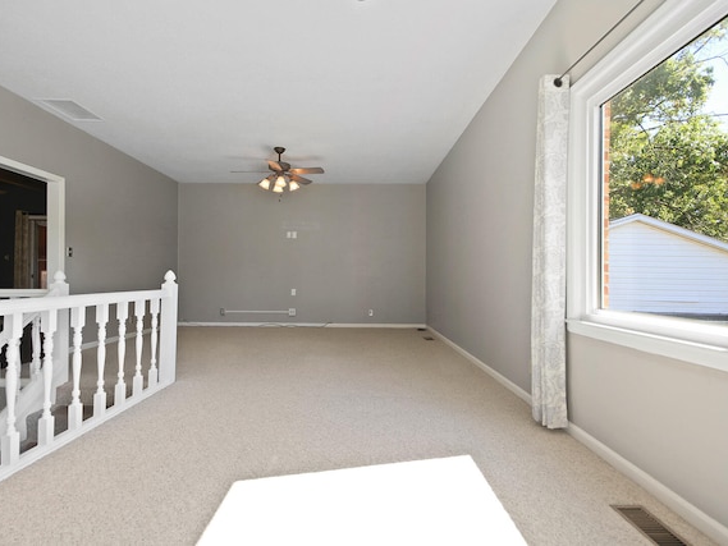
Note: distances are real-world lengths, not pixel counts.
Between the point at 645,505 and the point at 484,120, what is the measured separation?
3.43 metres

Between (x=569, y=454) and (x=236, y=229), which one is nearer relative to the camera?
(x=569, y=454)

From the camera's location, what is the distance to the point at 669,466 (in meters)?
1.61

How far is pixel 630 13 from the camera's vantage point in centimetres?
183

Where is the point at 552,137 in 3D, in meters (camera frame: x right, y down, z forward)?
(1.15, -0.84, 2.33)

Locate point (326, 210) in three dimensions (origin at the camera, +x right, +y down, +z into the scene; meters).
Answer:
(-0.73, -1.21, 7.15)

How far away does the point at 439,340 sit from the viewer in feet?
18.8

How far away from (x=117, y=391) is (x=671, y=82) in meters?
3.68

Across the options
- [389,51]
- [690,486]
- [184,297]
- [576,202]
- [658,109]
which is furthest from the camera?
[184,297]

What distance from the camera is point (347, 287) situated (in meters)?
7.17

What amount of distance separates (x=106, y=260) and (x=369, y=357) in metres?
3.92

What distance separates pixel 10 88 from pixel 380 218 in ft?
17.5

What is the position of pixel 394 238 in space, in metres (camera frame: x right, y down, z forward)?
(0.58, -0.66, 7.18)

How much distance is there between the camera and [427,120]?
4336mm

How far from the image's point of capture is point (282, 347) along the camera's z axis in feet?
16.4

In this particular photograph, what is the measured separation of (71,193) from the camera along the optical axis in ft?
14.5

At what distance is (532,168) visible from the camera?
9.19 ft

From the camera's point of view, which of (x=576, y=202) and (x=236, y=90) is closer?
(x=576, y=202)

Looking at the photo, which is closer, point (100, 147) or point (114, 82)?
point (114, 82)

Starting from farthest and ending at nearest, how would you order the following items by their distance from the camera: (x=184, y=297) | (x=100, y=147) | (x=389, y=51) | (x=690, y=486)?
1. (x=184, y=297)
2. (x=100, y=147)
3. (x=389, y=51)
4. (x=690, y=486)

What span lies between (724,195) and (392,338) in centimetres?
471

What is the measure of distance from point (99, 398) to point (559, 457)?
2.74 meters

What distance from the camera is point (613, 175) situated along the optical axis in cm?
219
